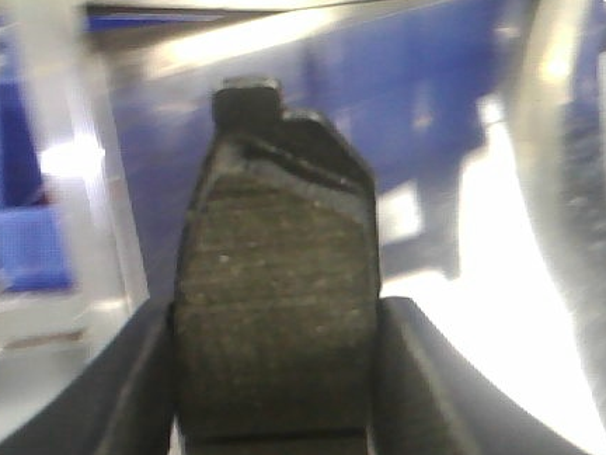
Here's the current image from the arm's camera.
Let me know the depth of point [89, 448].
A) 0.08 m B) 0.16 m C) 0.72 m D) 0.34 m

A) 0.08 m

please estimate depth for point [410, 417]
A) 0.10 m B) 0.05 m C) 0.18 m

A) 0.10 m

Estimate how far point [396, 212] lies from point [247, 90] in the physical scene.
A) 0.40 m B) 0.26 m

A) 0.40 m

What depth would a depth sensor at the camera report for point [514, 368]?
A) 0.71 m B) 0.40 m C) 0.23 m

B) 0.40 m

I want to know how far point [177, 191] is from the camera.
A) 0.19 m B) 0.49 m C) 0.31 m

B) 0.49 m

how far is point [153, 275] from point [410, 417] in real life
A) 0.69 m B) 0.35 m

B) 0.35 m

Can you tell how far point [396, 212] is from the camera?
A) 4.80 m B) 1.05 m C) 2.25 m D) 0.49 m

D) 0.49 m

